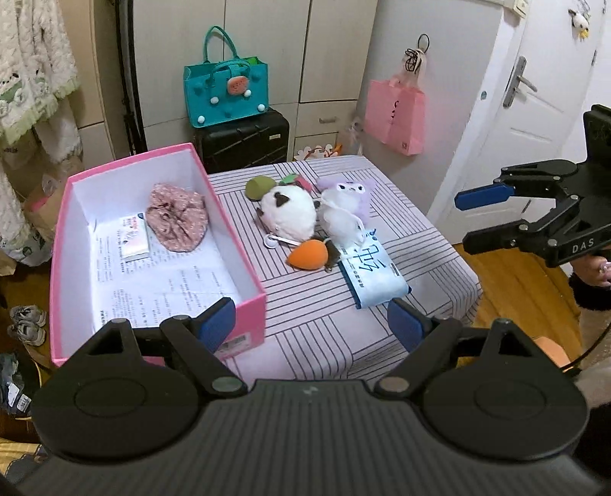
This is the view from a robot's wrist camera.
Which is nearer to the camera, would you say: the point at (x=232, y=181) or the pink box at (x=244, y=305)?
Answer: the pink box at (x=244, y=305)
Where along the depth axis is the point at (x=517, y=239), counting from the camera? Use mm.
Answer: 155 mm
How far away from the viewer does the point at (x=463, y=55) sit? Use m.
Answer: 0.711 m
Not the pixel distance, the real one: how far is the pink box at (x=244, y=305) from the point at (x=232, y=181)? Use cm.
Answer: 32.7 cm
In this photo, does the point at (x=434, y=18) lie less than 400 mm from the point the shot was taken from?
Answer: nope
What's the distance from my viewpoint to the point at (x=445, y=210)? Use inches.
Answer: 44.0 in
